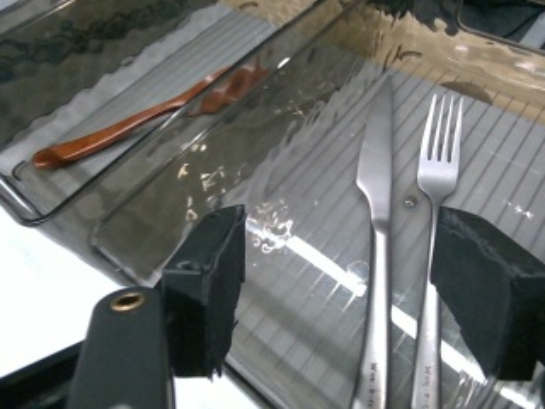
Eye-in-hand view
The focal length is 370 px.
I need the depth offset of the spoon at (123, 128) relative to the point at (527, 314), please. Looks like 211 millimetres.
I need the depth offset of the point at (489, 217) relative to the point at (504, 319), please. Looks like 133 millimetres.
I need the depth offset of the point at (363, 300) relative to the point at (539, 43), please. Looks like -33 millimetres.
